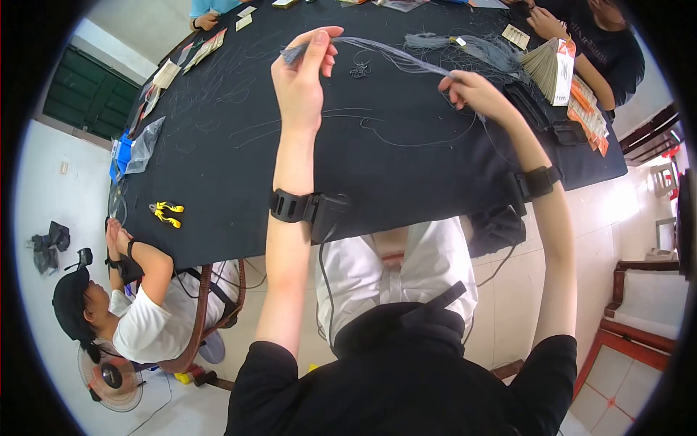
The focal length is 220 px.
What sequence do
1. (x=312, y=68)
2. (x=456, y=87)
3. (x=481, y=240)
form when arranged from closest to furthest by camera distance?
(x=312, y=68)
(x=456, y=87)
(x=481, y=240)

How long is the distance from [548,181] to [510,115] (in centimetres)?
9.9

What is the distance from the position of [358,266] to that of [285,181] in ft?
1.059

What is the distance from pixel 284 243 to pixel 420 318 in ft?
0.939

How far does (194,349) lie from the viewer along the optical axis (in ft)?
1.280

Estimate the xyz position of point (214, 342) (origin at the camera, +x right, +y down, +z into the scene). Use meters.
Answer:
(-0.983, 0.827, 1.174)

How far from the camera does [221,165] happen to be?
0.391 m

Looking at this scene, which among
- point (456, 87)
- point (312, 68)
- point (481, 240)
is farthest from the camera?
point (481, 240)

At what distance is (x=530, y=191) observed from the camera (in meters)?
0.238

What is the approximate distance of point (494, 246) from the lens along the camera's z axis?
0.892 m

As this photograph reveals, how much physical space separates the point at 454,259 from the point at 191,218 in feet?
1.971

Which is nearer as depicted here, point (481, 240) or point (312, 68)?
point (312, 68)

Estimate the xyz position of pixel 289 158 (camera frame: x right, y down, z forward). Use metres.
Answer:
(-0.069, -0.070, 0.224)

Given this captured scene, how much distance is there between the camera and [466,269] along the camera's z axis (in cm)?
48.7

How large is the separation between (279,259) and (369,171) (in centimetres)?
18.5

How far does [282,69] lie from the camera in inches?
6.43

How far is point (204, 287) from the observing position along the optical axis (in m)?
0.453

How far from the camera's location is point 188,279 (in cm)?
59.5

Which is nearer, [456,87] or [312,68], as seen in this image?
[312,68]

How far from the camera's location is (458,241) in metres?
0.489

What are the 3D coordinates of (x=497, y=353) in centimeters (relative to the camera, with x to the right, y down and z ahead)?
(70.5, 63.4, 79.7)

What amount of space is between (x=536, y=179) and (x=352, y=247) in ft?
1.356
